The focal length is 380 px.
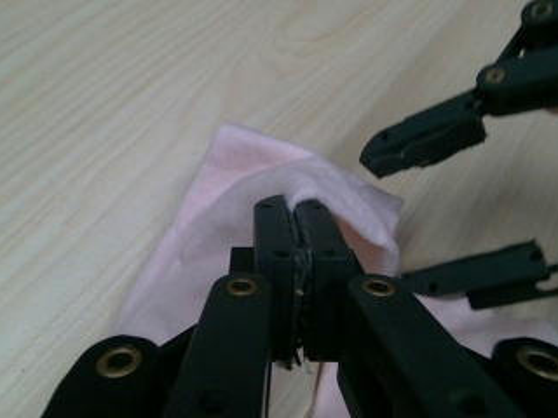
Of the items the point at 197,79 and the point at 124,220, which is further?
the point at 197,79

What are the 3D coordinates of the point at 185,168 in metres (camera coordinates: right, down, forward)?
(-0.048, -0.021, 0.192)

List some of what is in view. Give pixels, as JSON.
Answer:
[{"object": "cloth", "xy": [339, 187]}]

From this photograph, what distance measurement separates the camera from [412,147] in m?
0.134

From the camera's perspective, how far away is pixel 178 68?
8.64 inches

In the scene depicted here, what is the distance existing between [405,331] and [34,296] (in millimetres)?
156

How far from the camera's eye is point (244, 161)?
0.557 ft

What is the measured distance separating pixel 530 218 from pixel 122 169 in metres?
0.216

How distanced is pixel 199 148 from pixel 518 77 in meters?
0.139

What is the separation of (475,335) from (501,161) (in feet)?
0.364

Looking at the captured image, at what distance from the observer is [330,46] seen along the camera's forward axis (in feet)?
0.809

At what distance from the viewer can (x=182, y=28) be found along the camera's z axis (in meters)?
0.234

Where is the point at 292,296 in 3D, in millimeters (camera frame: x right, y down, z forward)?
(3, 18, 79)

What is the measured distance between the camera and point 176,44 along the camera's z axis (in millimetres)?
227

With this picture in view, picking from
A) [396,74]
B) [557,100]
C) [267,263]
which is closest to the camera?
[267,263]

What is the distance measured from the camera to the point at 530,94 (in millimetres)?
125

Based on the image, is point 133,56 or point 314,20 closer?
point 133,56

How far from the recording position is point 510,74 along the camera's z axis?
0.401ft
